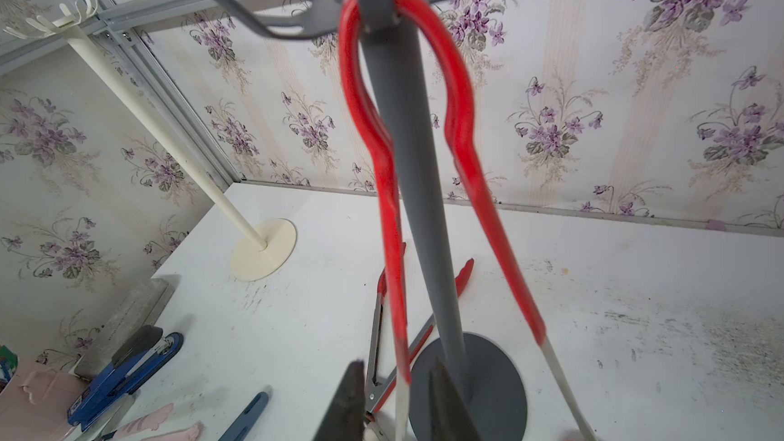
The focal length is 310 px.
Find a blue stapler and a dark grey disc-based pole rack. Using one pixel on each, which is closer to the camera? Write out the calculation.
Blue stapler: pixel (116, 382), depth ≈ 46.3 cm
Dark grey disc-based pole rack: pixel (488, 382), depth ≈ 37.0 cm
Compare the depths: 37.0 < 46.3
Closer: dark grey disc-based pole rack
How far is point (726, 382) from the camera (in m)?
0.323
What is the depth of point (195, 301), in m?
0.570
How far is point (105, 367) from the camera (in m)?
0.463
